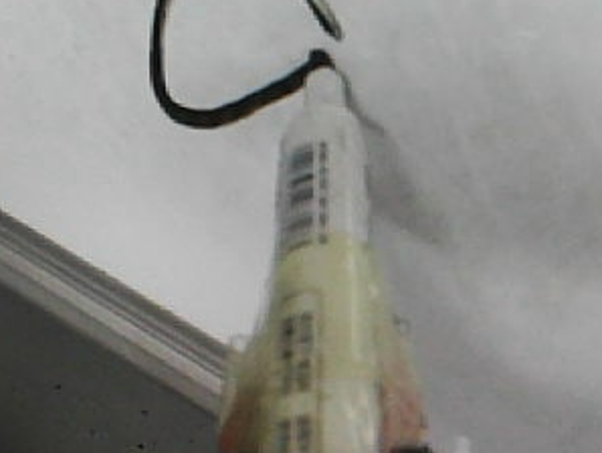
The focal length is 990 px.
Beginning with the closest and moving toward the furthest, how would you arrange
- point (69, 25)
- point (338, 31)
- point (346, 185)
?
point (346, 185) → point (338, 31) → point (69, 25)

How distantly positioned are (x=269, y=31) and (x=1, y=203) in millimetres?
100

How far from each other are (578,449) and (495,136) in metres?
0.065

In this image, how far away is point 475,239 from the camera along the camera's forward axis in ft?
0.591

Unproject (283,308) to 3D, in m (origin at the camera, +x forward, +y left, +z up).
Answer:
(0.128, 0.002, -0.011)

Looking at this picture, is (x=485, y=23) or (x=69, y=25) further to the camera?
(x=69, y=25)

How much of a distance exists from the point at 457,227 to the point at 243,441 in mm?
76

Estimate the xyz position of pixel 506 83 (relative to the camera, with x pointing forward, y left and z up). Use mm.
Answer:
(163, -34, 23)

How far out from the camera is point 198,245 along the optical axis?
0.218 metres

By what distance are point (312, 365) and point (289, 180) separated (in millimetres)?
38

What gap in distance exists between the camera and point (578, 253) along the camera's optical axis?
17.0 cm

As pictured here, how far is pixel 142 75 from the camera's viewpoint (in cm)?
20.4

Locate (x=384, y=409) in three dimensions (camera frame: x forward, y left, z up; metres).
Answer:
(0.118, -0.010, -0.022)

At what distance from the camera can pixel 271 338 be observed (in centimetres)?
12.6

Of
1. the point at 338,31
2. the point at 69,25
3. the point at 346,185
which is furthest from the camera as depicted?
the point at 69,25

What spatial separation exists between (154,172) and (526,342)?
0.087 meters

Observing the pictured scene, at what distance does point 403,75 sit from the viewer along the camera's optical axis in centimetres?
17.2

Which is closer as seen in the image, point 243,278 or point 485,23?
point 485,23

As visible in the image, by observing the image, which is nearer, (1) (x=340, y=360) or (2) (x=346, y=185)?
(1) (x=340, y=360)

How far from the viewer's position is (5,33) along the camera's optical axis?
219 millimetres

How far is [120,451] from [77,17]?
37.36 inches

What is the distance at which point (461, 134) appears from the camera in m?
0.171

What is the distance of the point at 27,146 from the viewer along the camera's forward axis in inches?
9.17
